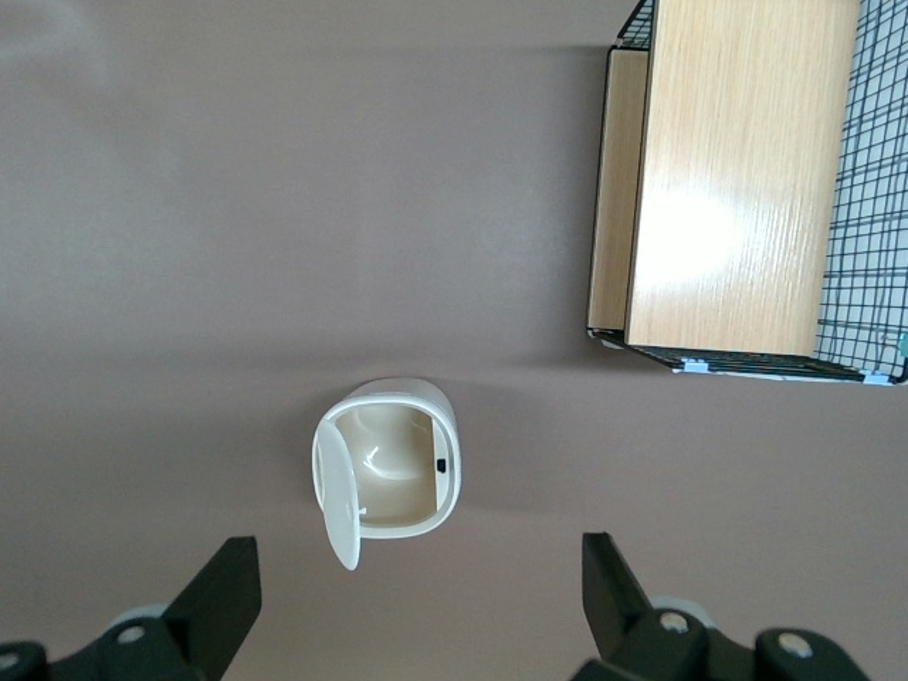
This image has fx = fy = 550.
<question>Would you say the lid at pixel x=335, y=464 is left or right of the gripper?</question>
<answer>Left</answer>
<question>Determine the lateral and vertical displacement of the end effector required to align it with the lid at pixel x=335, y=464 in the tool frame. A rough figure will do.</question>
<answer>Left 10 centimeters, down 10 centimeters</answer>
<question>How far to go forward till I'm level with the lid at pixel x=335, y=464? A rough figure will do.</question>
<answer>Roughly 31 centimeters</answer>
